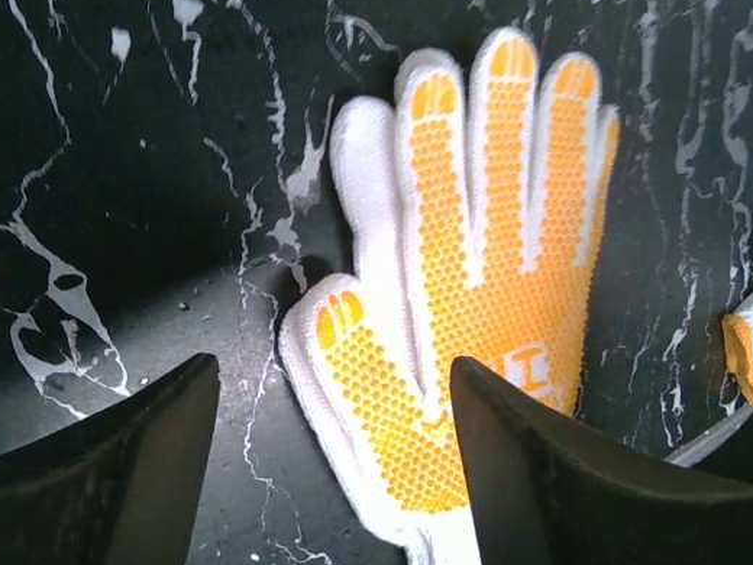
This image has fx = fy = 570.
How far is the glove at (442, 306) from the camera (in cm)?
21.1
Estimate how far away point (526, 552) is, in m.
0.092
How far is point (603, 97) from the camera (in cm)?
24.4
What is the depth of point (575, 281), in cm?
24.0
